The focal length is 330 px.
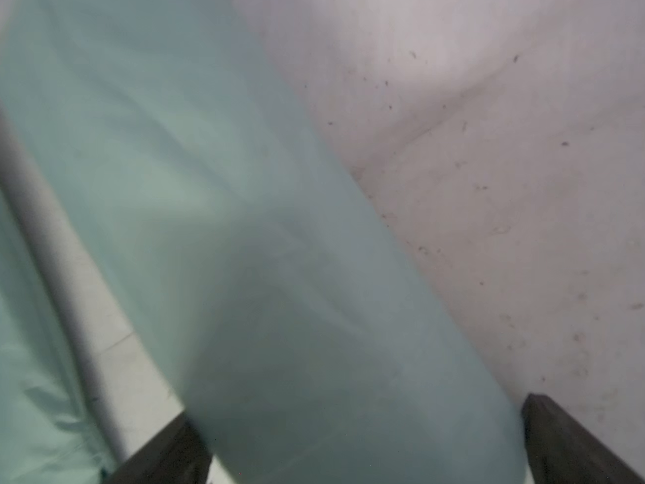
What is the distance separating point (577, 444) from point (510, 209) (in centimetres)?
5.8

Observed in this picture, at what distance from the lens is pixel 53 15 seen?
0.294 ft

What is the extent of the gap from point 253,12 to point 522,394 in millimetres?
148

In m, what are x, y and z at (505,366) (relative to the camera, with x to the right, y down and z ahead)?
(0.057, 0.036, 0.098)

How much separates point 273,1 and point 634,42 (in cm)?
11.5

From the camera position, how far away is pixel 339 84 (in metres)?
0.110

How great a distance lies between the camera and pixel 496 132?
3.78 inches

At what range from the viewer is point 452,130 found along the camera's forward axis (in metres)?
0.100

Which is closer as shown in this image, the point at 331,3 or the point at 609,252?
the point at 609,252

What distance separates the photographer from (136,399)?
0.138 meters

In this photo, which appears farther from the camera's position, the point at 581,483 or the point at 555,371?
the point at 555,371

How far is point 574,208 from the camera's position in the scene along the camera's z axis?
3.55 inches

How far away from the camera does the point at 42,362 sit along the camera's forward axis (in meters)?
0.146

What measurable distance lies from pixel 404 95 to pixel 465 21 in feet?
0.092

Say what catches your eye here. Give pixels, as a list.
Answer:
- mint green sleeve (207, 194)

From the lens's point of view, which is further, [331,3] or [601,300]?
[331,3]

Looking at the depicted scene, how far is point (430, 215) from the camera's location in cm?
10.3

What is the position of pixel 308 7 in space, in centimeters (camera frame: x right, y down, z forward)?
(-0.4, -7.5, 11.2)
